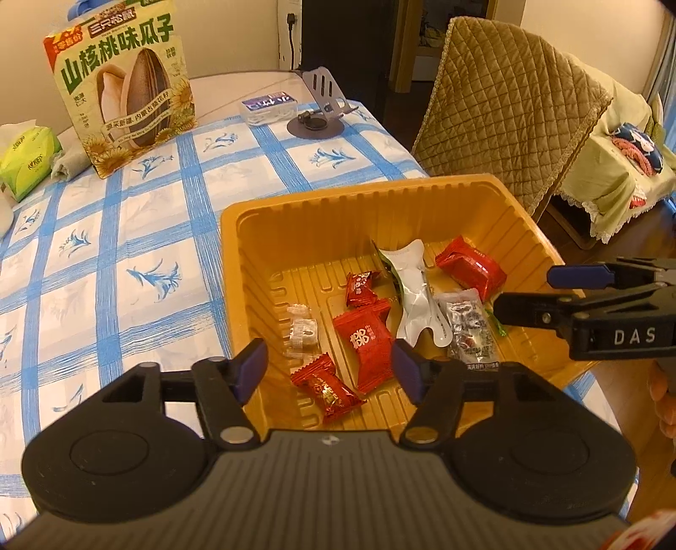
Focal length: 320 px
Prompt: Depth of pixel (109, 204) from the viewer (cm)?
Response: 34.0 centimetres

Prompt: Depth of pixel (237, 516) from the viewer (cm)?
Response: 3.7 centimetres

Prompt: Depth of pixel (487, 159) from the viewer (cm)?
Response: 67.5 centimetres

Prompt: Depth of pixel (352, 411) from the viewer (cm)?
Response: 21.3 centimetres

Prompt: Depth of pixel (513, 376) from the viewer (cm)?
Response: 7.9 centimetres

